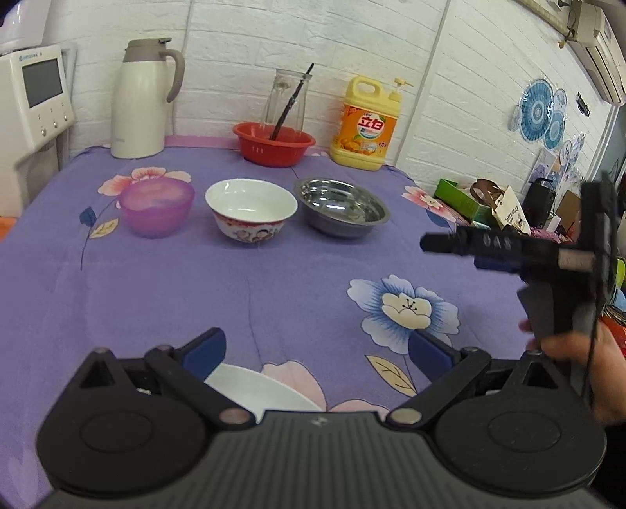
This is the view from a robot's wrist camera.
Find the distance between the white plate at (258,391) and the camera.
Maybe 7 inches.
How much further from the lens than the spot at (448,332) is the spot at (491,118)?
Approximately 22 inches.
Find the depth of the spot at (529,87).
Looks like 32 inches.
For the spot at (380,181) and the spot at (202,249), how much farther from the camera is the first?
That's about 14 inches.
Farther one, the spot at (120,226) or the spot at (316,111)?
The spot at (316,111) is the more distant one.
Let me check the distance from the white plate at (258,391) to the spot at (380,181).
Around 23 inches.
